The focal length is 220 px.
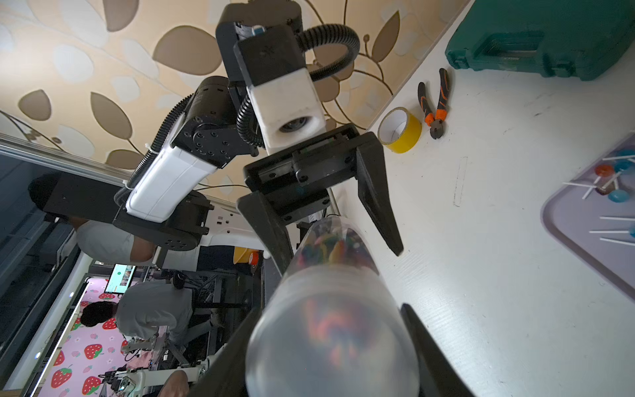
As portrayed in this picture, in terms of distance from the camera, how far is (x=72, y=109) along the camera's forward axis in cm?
54.8

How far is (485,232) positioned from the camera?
349 millimetres

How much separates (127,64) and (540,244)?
2.764 feet

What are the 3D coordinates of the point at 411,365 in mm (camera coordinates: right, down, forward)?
(25, 46, 64)

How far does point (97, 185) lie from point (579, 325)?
1083 mm

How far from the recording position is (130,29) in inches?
18.70

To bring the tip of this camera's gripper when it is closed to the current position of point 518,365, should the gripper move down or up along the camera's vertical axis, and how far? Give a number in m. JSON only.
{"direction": "down", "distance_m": 0.152}

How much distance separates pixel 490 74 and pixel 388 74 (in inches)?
11.10

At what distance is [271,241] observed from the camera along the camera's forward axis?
0.565 ft

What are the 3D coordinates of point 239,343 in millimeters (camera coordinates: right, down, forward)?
(-26, 44, 70)

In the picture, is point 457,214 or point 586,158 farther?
point 457,214

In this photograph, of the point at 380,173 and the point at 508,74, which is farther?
the point at 508,74

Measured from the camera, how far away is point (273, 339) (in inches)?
2.67

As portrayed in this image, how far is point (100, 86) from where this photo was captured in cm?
52.9

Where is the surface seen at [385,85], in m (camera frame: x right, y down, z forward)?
(0.185, -0.300, 0.656)

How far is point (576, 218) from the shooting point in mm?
273

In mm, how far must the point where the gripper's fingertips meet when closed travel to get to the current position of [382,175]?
102

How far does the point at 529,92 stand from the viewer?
354 millimetres

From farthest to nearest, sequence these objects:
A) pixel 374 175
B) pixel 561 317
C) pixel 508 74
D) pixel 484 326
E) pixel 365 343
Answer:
pixel 508 74, pixel 484 326, pixel 561 317, pixel 374 175, pixel 365 343

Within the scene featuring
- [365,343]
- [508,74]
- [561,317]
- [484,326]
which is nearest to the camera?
[365,343]

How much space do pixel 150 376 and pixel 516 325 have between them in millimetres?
1175

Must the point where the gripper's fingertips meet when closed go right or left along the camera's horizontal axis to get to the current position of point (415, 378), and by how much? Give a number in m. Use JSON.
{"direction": "right", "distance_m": 0.025}

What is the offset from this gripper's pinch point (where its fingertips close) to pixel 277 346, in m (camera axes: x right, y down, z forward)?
(-0.014, -0.008, -0.028)

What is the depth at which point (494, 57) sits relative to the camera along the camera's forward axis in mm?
383

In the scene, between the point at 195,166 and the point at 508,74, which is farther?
the point at 508,74

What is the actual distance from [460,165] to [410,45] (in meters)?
0.38

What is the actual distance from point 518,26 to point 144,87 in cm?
77.0
